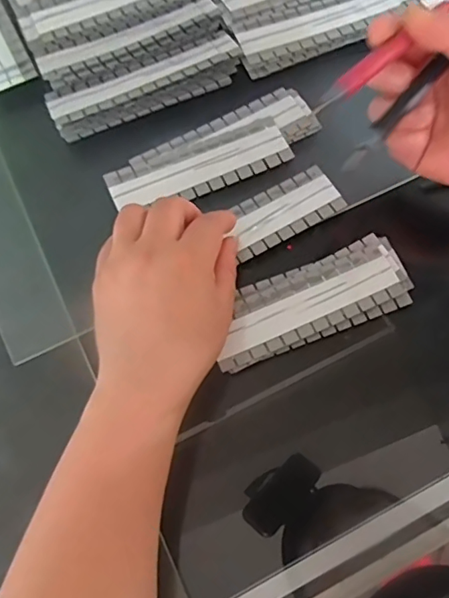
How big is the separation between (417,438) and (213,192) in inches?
24.69

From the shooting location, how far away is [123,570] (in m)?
0.236

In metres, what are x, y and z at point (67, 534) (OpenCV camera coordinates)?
(-0.070, 0.106, 0.232)

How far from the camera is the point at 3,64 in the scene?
15.67 inches

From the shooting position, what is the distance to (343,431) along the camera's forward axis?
0.831 metres

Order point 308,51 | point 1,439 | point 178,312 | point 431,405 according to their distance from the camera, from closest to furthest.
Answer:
point 178,312
point 1,439
point 308,51
point 431,405

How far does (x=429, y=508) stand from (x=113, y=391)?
0.188 m

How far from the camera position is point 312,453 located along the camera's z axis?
32.53 inches

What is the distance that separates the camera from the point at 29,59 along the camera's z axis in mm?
401

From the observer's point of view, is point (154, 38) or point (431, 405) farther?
point (431, 405)

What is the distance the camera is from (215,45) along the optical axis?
395mm

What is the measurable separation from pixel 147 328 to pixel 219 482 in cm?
60.0

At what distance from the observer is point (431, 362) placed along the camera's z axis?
2.621 feet

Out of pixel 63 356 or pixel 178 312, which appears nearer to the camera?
pixel 178 312

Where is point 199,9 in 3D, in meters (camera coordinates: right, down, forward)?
(-0.018, -0.217, 0.406)

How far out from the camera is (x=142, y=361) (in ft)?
0.845

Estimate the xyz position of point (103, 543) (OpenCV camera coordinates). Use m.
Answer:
(-0.054, 0.110, 0.231)

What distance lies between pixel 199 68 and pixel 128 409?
256 millimetres

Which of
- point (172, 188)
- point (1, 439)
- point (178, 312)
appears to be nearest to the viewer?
point (178, 312)

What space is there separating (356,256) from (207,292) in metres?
0.117

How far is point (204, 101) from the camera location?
0.397 meters

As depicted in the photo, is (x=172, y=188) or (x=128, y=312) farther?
(x=172, y=188)

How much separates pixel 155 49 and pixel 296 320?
23.2 cm
